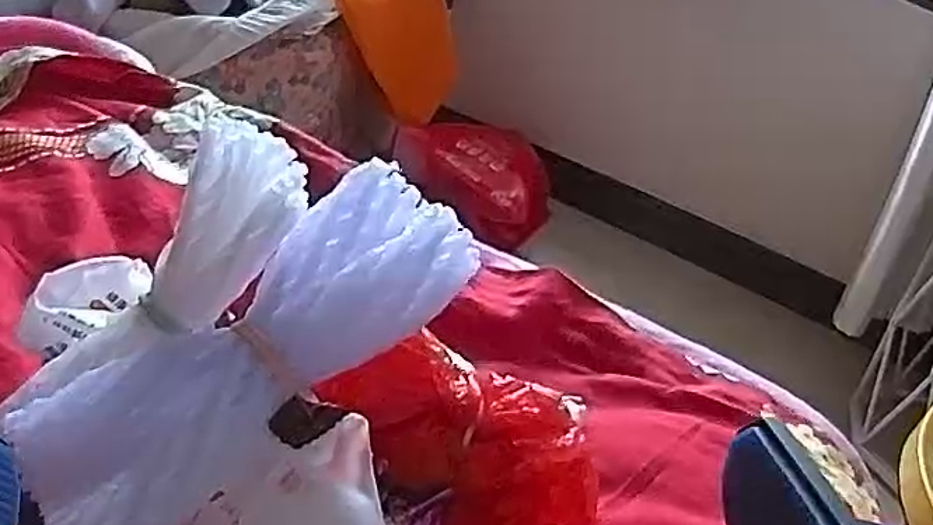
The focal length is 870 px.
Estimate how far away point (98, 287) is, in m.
0.333
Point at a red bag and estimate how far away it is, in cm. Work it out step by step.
Position in the image: (479, 170)
Endpoints: (424, 126), (544, 222)
Size in pixels = √((544 - 424)² + (222 - 126)²) = 154 px
True size ≈ 29.9 cm
Depth = focal length · true size / size in pixels = 870 · 29.9 / 154 = 168.9 cm
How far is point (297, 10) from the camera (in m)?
1.480
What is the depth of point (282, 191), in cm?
25.5
